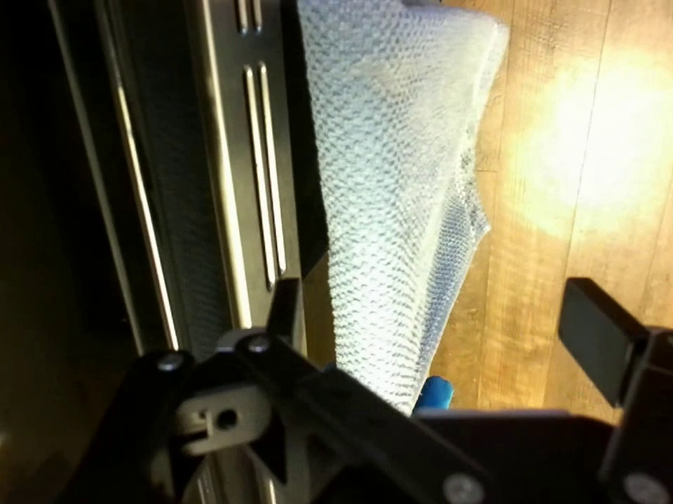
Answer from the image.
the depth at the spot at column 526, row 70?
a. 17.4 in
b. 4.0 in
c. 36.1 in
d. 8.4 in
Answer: c
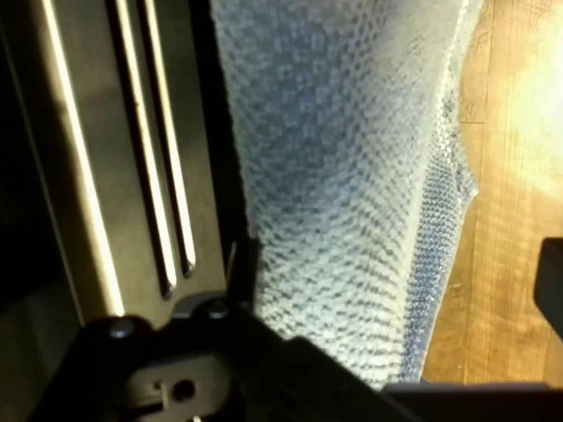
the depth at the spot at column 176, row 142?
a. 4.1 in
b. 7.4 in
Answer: b
